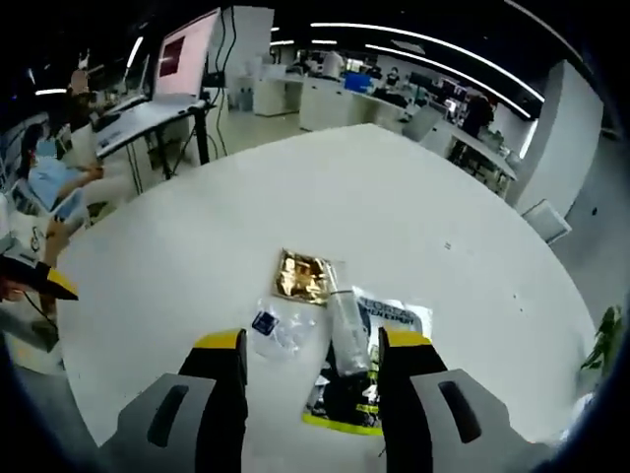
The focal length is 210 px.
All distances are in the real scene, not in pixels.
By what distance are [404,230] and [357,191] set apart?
0.12 meters

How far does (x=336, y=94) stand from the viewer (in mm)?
2036

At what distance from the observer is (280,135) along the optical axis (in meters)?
2.44

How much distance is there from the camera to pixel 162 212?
0.954 feet

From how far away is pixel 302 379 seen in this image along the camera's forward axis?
0.16 m

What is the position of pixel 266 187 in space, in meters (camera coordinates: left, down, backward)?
(0.082, -0.091, -0.366)

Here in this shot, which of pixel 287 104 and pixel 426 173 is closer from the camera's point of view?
pixel 426 173

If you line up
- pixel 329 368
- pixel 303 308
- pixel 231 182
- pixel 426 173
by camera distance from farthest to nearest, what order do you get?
pixel 426 173 > pixel 231 182 > pixel 303 308 > pixel 329 368

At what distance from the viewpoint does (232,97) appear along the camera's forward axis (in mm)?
3073

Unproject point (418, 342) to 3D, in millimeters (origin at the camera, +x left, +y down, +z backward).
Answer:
(-52, 51, -83)

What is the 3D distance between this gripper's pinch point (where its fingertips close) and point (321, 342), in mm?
83

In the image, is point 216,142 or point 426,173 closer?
point 426,173

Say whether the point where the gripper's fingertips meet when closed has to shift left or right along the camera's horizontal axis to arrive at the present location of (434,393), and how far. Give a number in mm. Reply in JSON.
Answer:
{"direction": "right", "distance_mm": 29}

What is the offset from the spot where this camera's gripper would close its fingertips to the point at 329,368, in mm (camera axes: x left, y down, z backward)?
(-6, 70, -45)

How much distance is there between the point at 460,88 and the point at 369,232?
498.0 cm

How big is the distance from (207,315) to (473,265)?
16.85 inches

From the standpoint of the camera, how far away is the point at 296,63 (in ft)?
11.33

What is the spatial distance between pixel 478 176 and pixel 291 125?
296.6cm

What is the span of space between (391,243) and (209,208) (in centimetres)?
29.6

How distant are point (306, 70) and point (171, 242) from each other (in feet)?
15.61

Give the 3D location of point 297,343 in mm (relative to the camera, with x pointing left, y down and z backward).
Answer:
(14, 105, -190)

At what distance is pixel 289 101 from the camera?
3085 millimetres

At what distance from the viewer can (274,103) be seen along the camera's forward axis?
116.98 inches

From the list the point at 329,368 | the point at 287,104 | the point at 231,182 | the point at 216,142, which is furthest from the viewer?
the point at 287,104

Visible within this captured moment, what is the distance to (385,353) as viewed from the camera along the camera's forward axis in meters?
0.08

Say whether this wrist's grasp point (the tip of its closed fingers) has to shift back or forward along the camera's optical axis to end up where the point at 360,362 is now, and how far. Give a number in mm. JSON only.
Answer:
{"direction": "forward", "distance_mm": 27}
